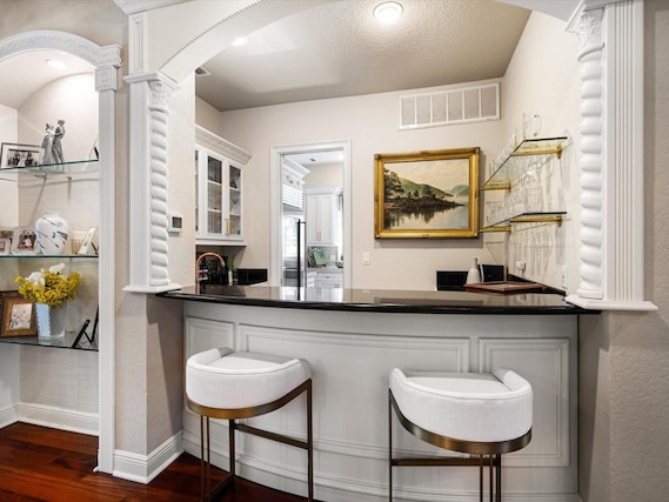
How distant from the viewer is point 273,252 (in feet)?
13.0

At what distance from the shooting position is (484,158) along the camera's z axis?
351 centimetres

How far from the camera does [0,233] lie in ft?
7.85

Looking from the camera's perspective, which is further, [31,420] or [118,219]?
[31,420]

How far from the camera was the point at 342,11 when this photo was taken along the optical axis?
7.83 ft

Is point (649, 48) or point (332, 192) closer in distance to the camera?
point (649, 48)

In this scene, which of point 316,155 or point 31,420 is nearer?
point 31,420

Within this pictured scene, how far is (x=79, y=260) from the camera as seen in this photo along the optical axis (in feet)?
7.72

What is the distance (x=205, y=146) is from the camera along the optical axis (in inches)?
129

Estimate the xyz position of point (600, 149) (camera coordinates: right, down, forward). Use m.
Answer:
(1.00, -0.38, 1.39)

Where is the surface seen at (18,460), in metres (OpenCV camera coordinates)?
(-1.85, 1.23, 2.08)

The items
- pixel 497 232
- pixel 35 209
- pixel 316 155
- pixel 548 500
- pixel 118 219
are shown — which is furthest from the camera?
pixel 316 155

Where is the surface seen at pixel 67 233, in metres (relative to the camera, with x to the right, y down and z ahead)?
(-1.69, -0.11, 2.25)

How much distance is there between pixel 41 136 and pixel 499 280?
386 cm

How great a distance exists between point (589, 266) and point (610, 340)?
28 cm

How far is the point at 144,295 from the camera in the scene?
75.9 inches

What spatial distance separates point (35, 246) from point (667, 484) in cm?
341

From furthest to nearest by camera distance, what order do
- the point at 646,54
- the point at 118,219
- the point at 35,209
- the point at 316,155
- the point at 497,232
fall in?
the point at 316,155 → the point at 497,232 → the point at 35,209 → the point at 118,219 → the point at 646,54

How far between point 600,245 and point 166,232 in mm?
2023

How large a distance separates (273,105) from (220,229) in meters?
1.51

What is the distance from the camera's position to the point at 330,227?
20.3 feet

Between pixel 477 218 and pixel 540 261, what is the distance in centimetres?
126

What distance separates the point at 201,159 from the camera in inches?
127
